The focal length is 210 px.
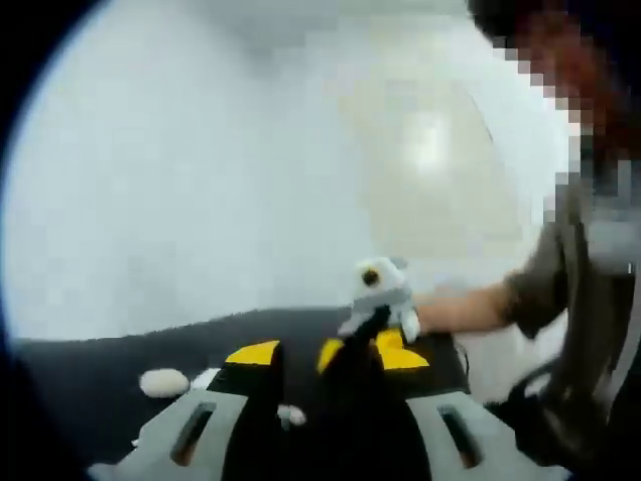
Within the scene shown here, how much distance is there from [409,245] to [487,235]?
12.73 inches

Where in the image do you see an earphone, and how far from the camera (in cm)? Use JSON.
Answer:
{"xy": [291, 414], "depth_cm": 13.2}

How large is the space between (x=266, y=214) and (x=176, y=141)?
1.655 ft

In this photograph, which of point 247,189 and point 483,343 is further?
point 247,189

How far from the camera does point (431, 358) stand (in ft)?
0.706

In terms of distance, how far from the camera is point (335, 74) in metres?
0.839

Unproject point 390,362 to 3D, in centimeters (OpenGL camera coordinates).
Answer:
(3.0, -5.3, -7.8)

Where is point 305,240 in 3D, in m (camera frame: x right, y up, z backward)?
(-0.058, 0.000, -0.849)

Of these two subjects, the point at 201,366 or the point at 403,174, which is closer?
the point at 201,366

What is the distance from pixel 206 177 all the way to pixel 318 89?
68.1 centimetres

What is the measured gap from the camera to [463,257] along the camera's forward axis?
651 millimetres

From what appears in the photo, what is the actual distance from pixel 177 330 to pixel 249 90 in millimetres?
1212

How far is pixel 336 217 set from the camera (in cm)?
81.5

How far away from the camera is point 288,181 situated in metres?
0.895

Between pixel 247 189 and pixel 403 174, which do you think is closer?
pixel 403 174

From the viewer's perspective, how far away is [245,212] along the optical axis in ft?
2.912

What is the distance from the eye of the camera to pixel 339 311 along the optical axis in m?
0.670

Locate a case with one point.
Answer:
(164, 381)

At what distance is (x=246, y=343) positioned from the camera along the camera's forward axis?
376mm
